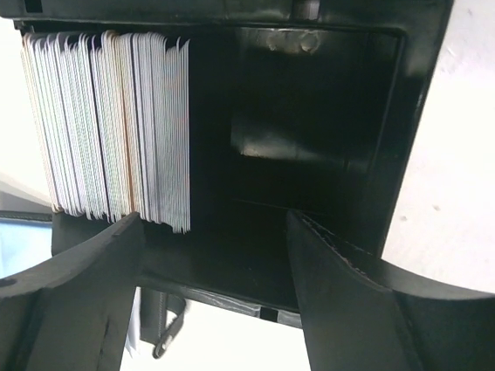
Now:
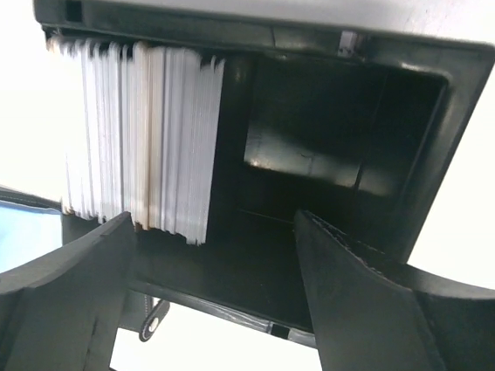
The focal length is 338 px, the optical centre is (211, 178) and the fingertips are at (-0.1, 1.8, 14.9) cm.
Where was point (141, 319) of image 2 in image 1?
[155, 334]
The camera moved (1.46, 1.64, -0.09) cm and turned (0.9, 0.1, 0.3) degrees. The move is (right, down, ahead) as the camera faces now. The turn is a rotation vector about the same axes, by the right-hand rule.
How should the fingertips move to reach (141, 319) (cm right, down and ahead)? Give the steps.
Match in image 1: (155, 334)
Lens distortion: small
With the camera's turn undone = (155, 334) rotated by (-0.9, -0.1, -0.3) degrees = (155, 341)
Parallax in y = 341 − 319 = 22 px
Pixels from centre = 341 − 178 = 163 px
Depth = (focal length × move down − pixels from centre × move ahead) / parallax = (338 × 1.64 − 163 × (-0.09)) / 22 = (554.32 − (-14.67)) / 22 = 568.99 / 22 = 25.9 cm
Right of the camera = (x − centre x) × depth / focal length = (141 − 211) × 25.9 / 338 = -5.4 cm
Down from the camera = (y − centre y) × depth / focal length = (319 − 178) × 25.9 / 338 = 10.8 cm
Offset = (right, down, depth) − fingertips = (-5.4, 10.8, 25.9) − (-0.1, 1.8, 14.9) = (-5.3, 9.0, 11.0) cm
Would the fingertips close on that exact spot? no
